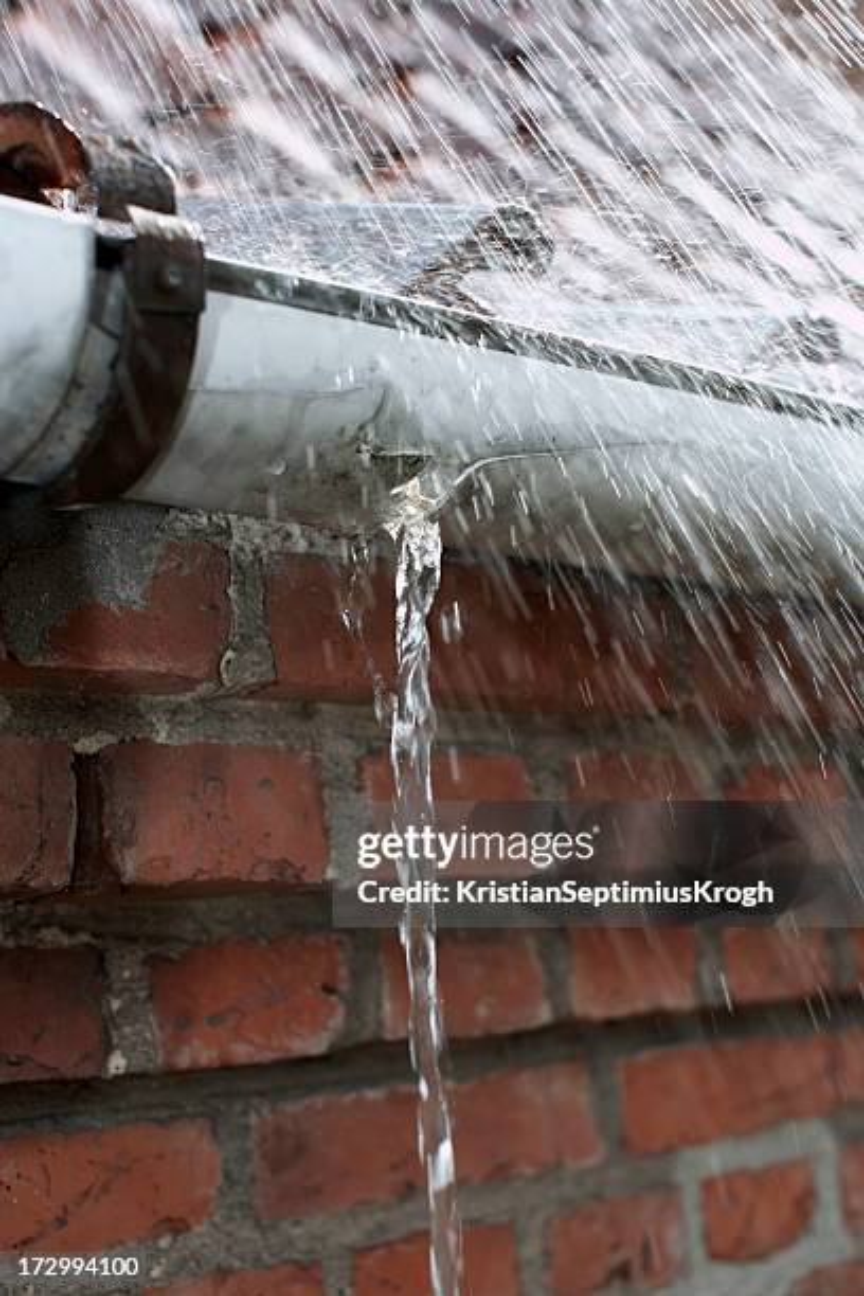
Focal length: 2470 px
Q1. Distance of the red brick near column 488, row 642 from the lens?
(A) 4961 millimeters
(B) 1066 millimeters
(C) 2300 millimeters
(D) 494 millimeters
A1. B

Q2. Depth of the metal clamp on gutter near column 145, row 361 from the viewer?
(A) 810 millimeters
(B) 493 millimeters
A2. A

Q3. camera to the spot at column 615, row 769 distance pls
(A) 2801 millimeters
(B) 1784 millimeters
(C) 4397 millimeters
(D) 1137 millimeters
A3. D

